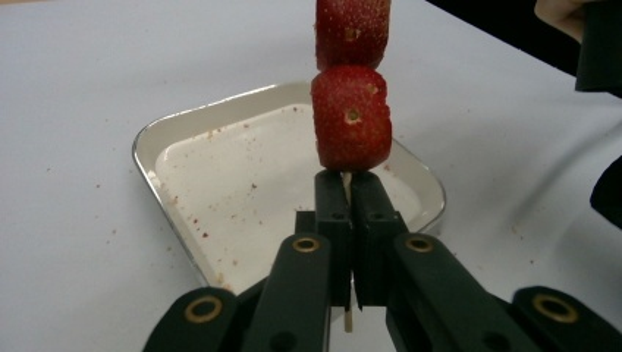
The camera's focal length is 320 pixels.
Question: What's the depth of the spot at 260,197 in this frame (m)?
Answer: 0.191 metres

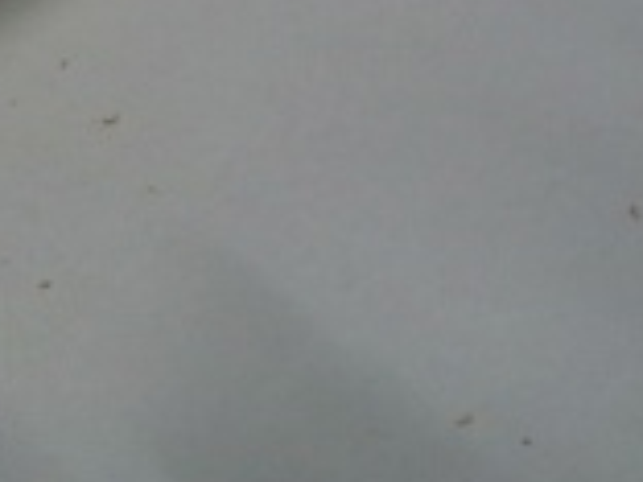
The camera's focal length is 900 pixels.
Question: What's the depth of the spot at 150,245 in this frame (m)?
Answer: 0.139 metres

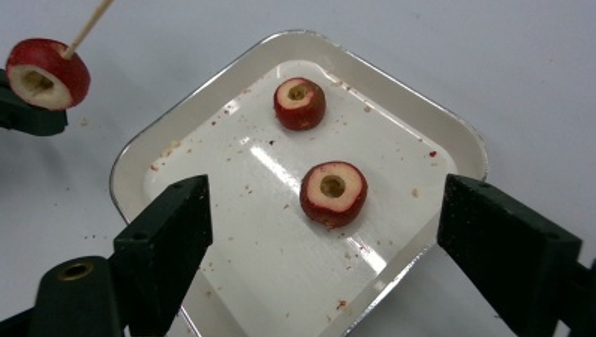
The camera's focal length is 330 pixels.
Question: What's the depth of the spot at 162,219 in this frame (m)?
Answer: 0.071 metres

